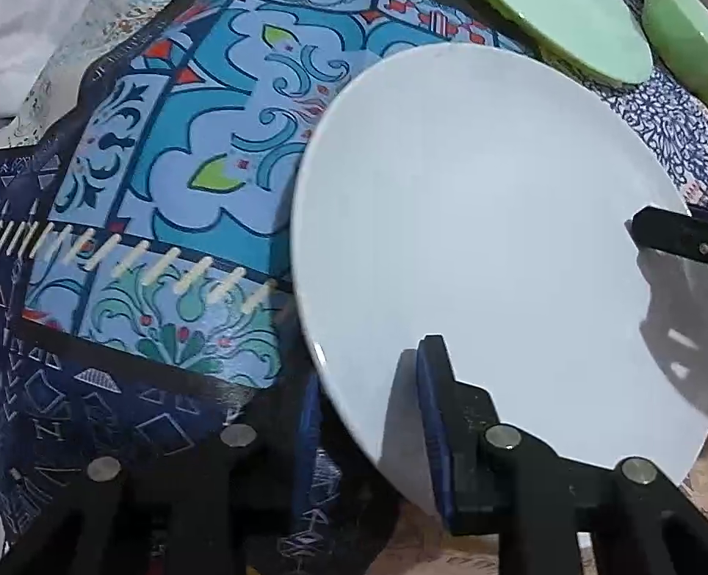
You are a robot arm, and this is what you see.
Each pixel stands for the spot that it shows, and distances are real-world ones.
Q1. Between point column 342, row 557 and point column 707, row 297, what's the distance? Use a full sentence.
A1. In the real scene, point column 342, row 557 and point column 707, row 297 are separated by 0.19 m, point to point.

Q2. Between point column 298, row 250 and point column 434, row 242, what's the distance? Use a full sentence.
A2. In the real scene, point column 298, row 250 and point column 434, row 242 are separated by 0.05 m, point to point.

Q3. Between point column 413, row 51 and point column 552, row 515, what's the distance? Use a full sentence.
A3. In the real scene, point column 413, row 51 and point column 552, row 515 are separated by 0.15 m, point to point.

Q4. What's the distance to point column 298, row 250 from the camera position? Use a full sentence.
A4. The estimated depth of point column 298, row 250 from the camera is 0.12 m.

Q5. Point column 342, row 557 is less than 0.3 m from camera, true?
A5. yes

